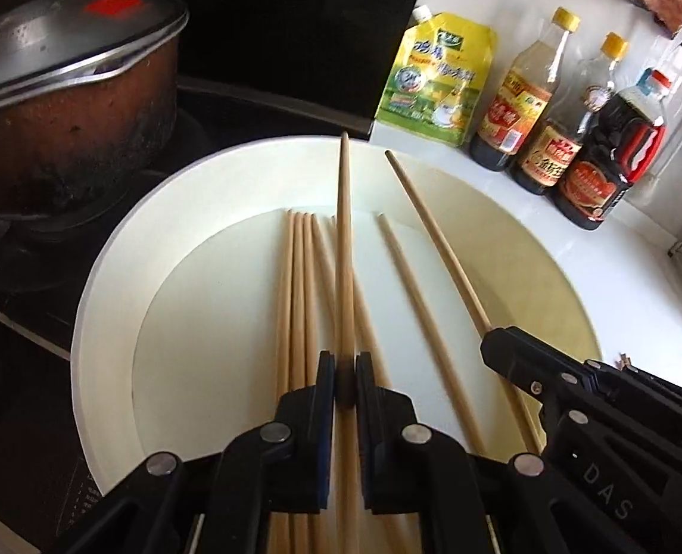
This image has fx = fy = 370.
[INFO] distance to the spot at column 607, row 239 minus distance to the lidded pot located at column 53, row 109 (cm): 33.6
[INFO] line length the lidded pot located at column 53, row 109 to the spot at column 240, row 326 (cm): 15.9
[INFO] depth reading for the spot at column 164, row 346 (cm): 18.3
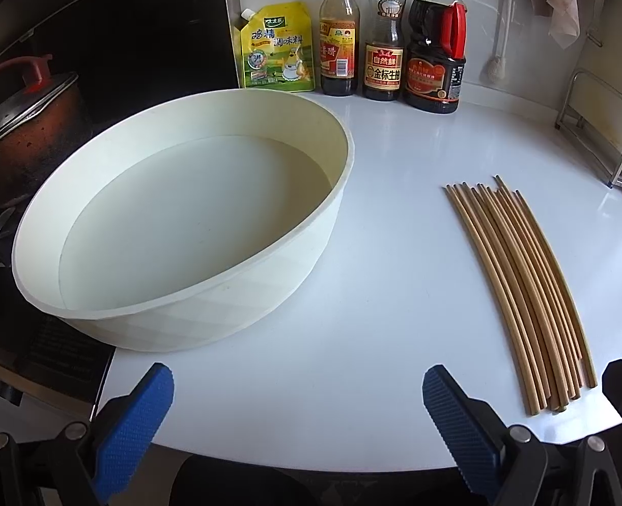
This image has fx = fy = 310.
[INFO] line length the chopsticks located at column 524, row 289 to the spot at column 403, row 446 (cm): 16.4
[INFO] depth reading for the chopsticks located at column 524, row 289 (cm): 21.7
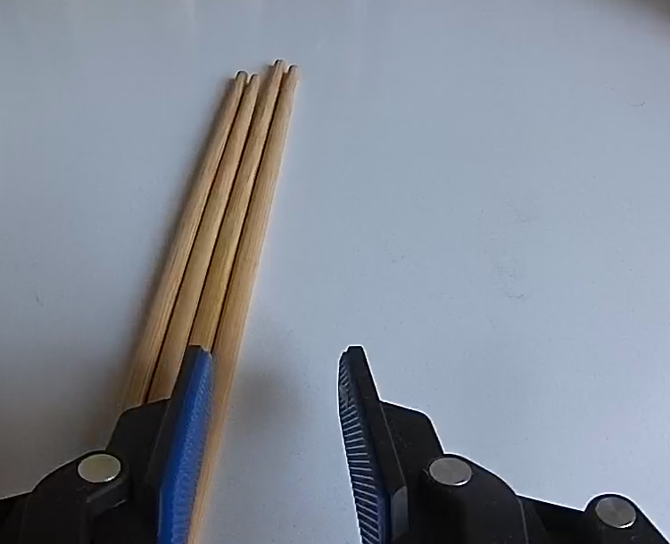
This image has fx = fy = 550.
[INFO] line length the spot at column 390, row 56 to the spot at column 615, row 260 (cm): 13.0
[INFO] depth reading for the spot at column 390, row 56 (cm): 23.1
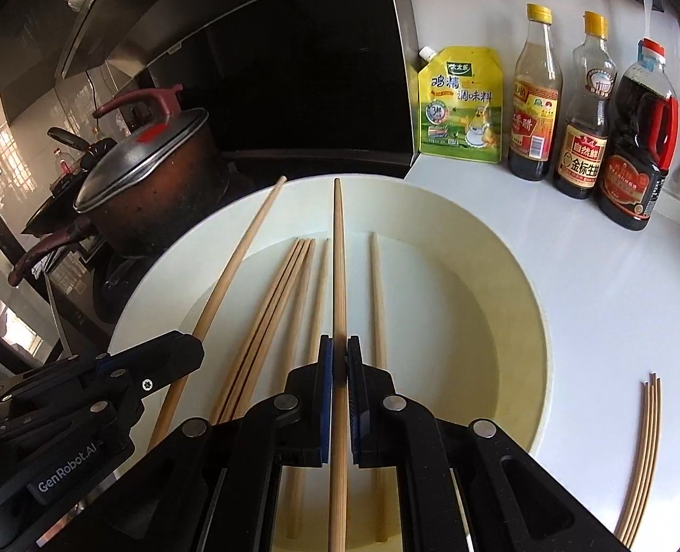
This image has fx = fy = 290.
[INFO] line length the spot at column 498, row 162 to the spot at column 232, row 319 (cm): 40.1
[INFO] depth reading for the spot at column 498, row 162 (cm): 35.4
